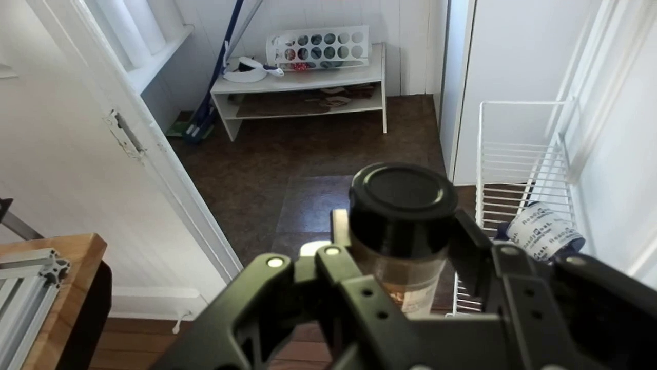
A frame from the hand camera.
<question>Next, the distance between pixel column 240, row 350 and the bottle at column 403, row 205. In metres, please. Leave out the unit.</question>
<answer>0.079</answer>
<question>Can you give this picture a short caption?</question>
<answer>A gripper holds a black-lidded jar in front of a small room with a low white shelf.</answer>
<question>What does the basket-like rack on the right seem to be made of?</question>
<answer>White coated wire</answer>
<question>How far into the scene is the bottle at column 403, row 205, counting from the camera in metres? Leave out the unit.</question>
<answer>0.142</answer>
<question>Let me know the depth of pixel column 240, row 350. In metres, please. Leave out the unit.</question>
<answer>0.087</answer>
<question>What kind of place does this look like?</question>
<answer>A small indoor room or closet</answer>
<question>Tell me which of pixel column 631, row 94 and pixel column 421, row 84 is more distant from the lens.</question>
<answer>pixel column 421, row 84</answer>
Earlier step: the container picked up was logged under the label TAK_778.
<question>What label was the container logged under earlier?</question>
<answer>TAK_778</answer>
